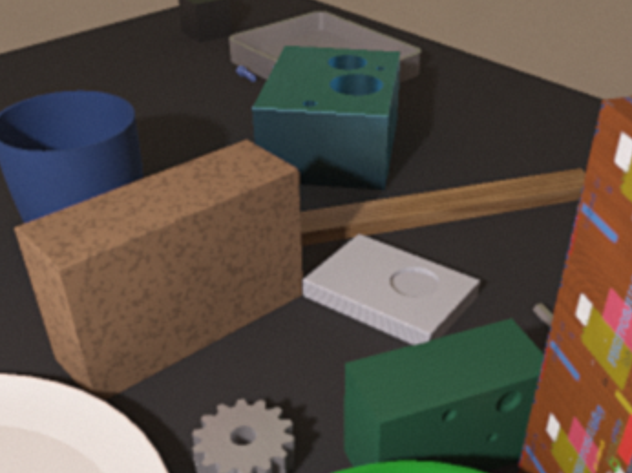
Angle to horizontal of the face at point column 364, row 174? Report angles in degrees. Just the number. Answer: 90
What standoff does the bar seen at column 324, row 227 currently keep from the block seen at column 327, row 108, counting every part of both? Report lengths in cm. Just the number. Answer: 2.9
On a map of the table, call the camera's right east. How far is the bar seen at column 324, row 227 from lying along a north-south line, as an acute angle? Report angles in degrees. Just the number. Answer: 75
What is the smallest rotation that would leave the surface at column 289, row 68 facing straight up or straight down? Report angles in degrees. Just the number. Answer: 0
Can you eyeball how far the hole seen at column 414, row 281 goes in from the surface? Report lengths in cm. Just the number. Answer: 0.4
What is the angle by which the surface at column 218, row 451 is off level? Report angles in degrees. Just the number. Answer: 0
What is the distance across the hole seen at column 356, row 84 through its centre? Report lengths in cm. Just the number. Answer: 4.3
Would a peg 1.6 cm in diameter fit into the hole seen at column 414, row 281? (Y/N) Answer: Y
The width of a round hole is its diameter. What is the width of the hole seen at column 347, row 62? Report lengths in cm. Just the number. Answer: 3.3
